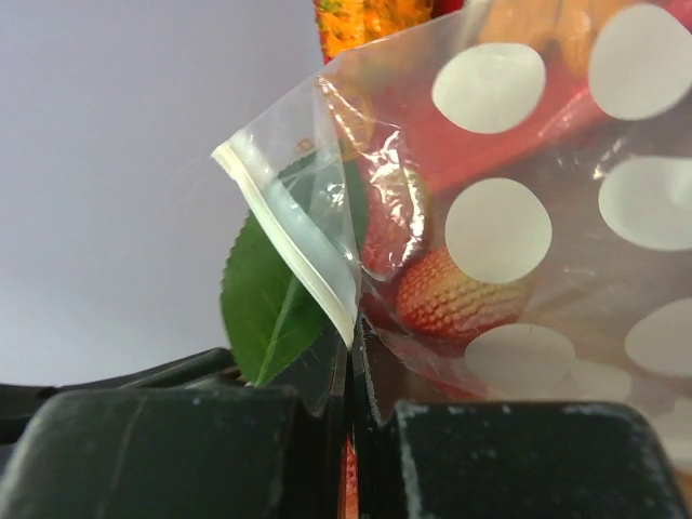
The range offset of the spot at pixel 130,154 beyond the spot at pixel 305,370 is 17 inches.
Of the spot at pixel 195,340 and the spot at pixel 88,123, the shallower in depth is the spot at pixel 88,123.
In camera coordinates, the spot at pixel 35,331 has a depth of 21 inches.
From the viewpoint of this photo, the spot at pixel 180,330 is 24 inches away.
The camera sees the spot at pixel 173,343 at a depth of 24 inches.
